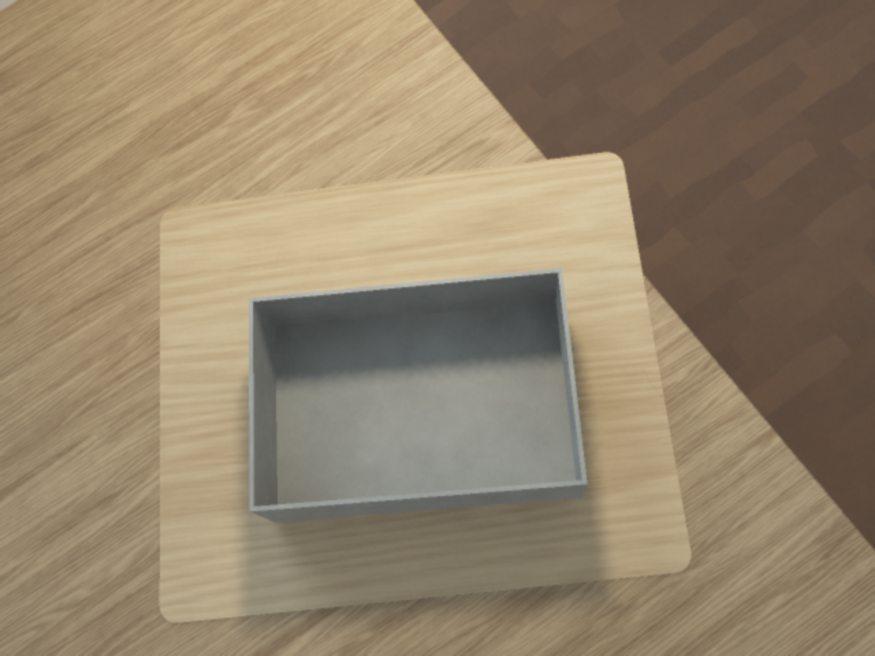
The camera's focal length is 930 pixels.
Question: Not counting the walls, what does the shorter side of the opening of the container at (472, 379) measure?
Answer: 18.2 centimetres

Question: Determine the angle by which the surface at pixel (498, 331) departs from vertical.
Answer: 90°

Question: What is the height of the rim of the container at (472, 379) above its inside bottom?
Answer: 7.7 centimetres

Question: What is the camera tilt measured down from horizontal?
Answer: 71°

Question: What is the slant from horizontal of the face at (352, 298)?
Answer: 89°

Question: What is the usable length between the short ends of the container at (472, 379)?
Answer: 27.2 centimetres

